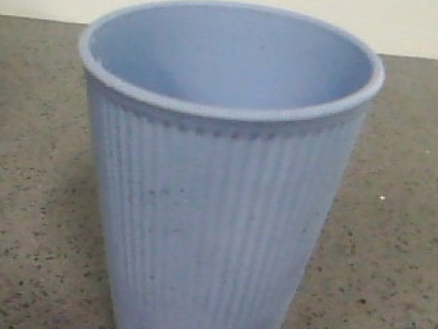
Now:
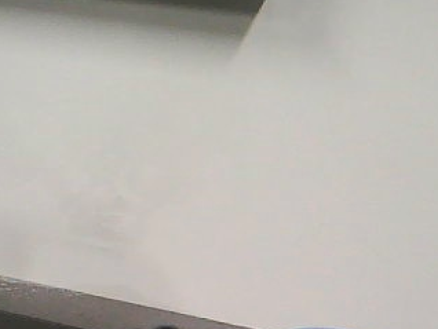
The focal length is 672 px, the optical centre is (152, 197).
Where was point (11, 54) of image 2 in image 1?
out of view
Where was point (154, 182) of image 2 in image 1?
out of view
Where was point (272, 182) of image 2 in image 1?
out of view
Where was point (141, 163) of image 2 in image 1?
out of view
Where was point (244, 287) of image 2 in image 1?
out of view
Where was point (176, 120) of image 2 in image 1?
out of view
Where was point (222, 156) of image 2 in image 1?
out of view
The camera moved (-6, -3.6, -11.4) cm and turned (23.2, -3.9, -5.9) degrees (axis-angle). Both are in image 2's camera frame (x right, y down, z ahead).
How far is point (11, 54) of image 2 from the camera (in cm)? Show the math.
Same point in image 1: out of view, so can't triangulate
Depth by eye ~ 64.2 cm
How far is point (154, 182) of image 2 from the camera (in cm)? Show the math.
Same point in image 1: out of view, so can't triangulate
Depth by eye ~ 63.2 cm
